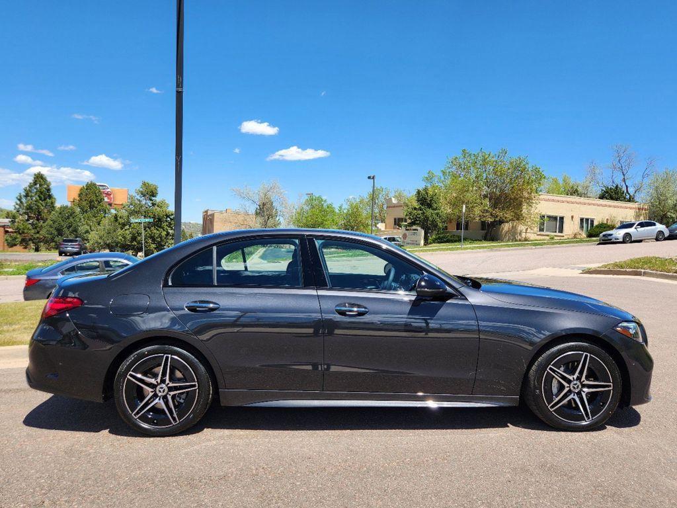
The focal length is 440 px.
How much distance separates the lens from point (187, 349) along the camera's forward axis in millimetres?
3354

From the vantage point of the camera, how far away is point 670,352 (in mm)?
5656

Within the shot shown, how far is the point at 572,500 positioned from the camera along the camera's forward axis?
2535mm

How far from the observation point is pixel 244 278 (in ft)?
11.5

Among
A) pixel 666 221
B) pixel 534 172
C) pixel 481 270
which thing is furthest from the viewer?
pixel 666 221

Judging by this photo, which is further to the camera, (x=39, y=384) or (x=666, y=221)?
(x=666, y=221)

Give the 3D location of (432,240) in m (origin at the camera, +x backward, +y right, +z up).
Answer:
(-44.44, 9.39, 1.36)

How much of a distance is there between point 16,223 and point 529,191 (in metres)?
63.0

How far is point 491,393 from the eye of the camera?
338 cm

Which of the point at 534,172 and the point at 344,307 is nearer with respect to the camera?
the point at 344,307

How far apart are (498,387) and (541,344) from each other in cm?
46

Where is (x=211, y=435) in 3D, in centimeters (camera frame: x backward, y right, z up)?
(-338, -97, -138)

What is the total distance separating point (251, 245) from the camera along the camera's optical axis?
362cm

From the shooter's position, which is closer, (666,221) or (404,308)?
(404,308)

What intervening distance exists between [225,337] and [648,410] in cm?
370

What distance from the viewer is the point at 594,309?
137 inches

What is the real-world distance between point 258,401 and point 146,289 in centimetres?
121

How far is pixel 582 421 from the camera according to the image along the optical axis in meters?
3.45

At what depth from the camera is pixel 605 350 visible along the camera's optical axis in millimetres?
3469

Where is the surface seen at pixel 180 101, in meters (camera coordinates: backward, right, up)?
(-6.70, -2.39, 2.31)

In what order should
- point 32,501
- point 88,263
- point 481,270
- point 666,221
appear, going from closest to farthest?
point 32,501
point 88,263
point 481,270
point 666,221

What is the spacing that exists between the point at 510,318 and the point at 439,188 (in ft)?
148

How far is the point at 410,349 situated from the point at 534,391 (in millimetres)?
1031
